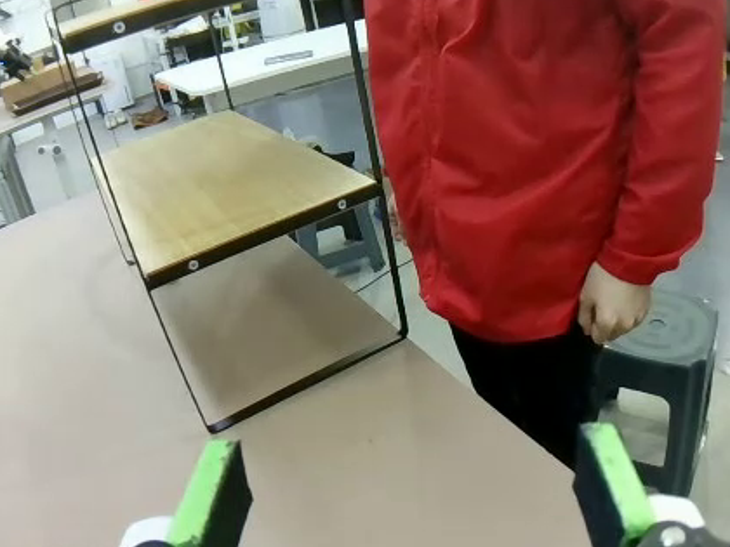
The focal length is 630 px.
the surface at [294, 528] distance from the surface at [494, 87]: 423 mm
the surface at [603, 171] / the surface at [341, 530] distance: 395 mm
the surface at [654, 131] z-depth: 490 mm
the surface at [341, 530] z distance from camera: 414 mm
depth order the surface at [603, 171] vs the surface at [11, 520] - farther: the surface at [603, 171]
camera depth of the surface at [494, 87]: 564 mm
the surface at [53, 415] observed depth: 570 mm
